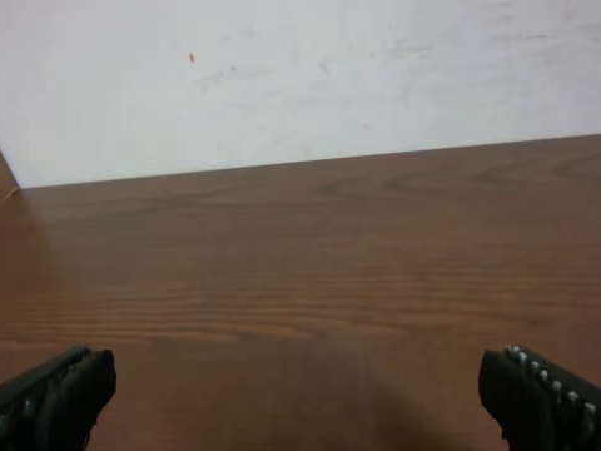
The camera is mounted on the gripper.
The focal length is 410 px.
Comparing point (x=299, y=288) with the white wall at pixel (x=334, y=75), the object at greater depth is the white wall at pixel (x=334, y=75).
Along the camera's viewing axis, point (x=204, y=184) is 0.594 metres out.
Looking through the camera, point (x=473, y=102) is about 0.559 metres away.
